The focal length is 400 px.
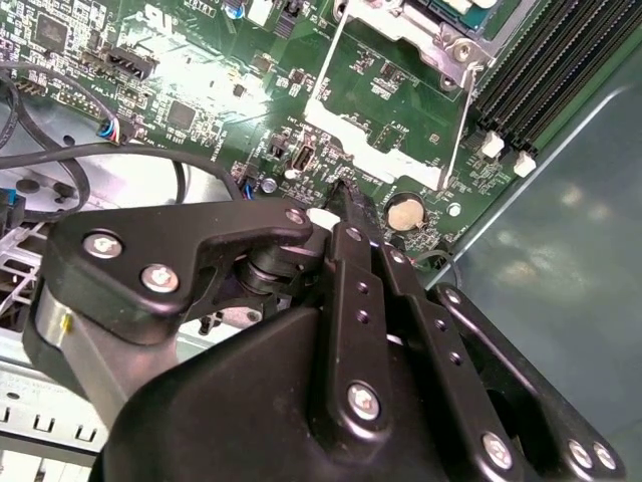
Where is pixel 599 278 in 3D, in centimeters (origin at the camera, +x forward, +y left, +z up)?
(17.1, -12.1, -1.8)

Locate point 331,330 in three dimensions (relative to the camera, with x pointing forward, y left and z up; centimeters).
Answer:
(7.9, -0.2, -1.9)

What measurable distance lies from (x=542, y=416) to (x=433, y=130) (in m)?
0.141

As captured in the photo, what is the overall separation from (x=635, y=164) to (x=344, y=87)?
0.404 feet

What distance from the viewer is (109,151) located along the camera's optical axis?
0.605 feet

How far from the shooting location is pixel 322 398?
6.5 centimetres

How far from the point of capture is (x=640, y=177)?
15.2 centimetres

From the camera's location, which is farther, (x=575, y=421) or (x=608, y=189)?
(x=608, y=189)

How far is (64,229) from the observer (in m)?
0.073

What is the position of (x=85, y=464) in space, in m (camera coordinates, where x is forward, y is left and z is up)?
(0.204, 0.121, -0.118)

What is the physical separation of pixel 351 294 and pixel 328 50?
12.4 cm

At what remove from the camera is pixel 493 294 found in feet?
0.643

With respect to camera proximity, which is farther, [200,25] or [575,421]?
[200,25]

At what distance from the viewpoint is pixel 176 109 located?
186 mm

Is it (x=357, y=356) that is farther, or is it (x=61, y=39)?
(x=61, y=39)

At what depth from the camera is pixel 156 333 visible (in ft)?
0.235

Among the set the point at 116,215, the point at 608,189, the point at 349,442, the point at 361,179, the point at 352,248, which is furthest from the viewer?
the point at 361,179

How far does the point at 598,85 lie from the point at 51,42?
0.803 feet

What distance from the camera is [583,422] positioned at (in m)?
0.093

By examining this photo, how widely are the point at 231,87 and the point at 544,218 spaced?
157 mm

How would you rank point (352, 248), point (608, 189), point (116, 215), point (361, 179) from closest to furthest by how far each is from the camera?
point (116, 215)
point (352, 248)
point (608, 189)
point (361, 179)

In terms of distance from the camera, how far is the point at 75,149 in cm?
18.0

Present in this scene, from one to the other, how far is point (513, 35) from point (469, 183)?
7.2 cm
